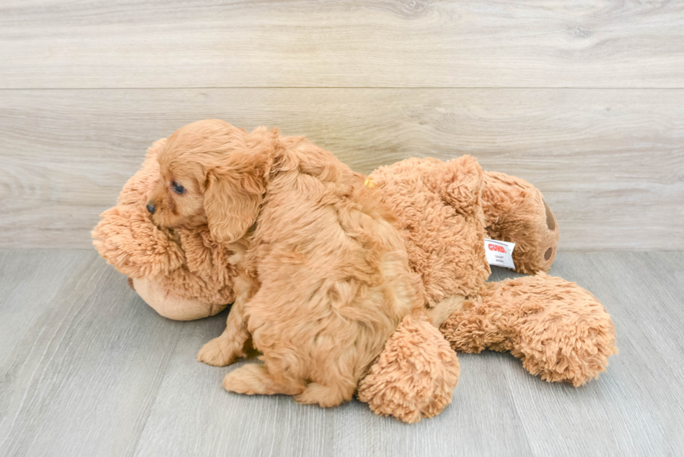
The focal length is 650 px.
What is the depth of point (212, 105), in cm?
68.9
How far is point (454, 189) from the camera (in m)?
0.62
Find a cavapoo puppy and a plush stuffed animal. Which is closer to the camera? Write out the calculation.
Cavapoo puppy: pixel (290, 257), depth ≈ 51.3 cm
Plush stuffed animal: pixel (436, 257), depth ≈ 61.1 cm
Depths: 51.3 < 61.1
Answer: cavapoo puppy
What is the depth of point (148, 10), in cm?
65.2
